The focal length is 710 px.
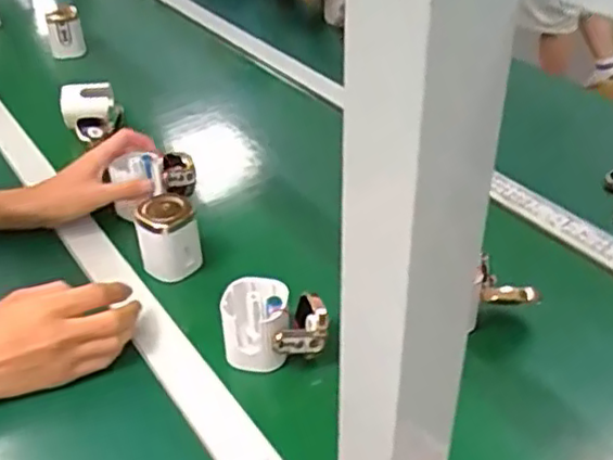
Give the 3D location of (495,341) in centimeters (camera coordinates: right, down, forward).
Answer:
(17.7, 10.4, 67.2)

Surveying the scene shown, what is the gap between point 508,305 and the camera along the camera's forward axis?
0.667 meters

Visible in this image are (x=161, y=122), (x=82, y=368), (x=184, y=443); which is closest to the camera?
(x=184, y=443)

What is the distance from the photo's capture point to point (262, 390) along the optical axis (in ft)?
2.096

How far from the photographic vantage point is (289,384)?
632 millimetres

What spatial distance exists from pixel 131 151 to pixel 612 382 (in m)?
0.565

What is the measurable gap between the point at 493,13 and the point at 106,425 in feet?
1.588

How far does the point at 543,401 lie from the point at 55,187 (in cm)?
55.7

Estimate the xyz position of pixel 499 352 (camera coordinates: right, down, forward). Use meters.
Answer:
(0.181, 0.115, 0.671)

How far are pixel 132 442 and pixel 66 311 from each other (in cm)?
12.7

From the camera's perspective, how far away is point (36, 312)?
0.596 metres

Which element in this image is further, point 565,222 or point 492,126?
point 565,222

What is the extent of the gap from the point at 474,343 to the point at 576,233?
20.9 centimetres

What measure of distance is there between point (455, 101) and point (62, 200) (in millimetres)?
674

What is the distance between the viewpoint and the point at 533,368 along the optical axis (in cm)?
67.0

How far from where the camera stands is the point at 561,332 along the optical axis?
678mm

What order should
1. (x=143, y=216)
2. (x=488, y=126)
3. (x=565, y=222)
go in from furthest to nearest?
(x=565, y=222) → (x=143, y=216) → (x=488, y=126)

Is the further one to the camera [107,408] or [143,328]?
[143,328]

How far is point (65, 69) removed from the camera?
159.1cm

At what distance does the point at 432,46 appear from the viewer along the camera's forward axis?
198 mm

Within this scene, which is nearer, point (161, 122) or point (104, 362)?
point (104, 362)

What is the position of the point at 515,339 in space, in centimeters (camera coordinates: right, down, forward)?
(19.7, 10.3, 67.2)

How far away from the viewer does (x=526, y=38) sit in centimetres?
233.8
